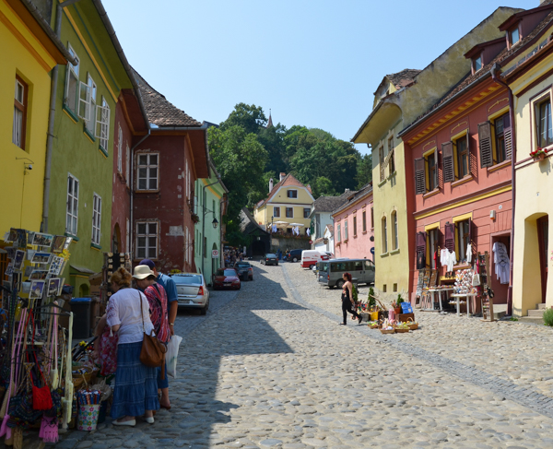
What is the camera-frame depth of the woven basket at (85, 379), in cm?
597.5
